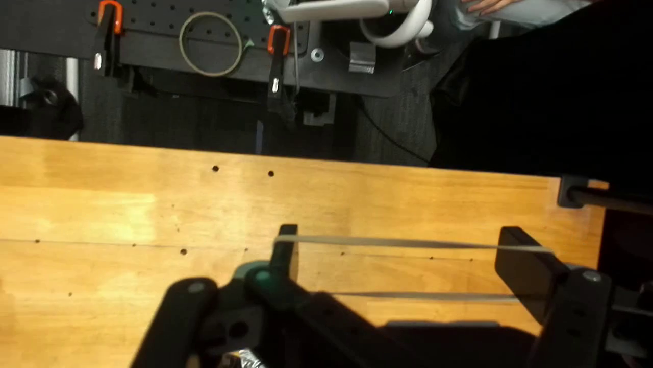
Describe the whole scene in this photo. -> A black gripper is above a light wooden surface dotted with small dark holes, with a pale band stretched between its fingers. Beyond the wood is a dark bench with orange-and-black clamps, a ring-shaped loop and a white device on it. Part of a person's hand shows at the top edge.
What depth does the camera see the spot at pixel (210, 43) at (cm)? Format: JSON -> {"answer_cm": 53.3}
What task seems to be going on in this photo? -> Stretching a band with the gripper
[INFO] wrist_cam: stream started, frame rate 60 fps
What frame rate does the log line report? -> 60 fps
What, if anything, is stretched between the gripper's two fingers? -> A thin, pale band
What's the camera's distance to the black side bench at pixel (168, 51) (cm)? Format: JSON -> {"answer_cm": 53.1}
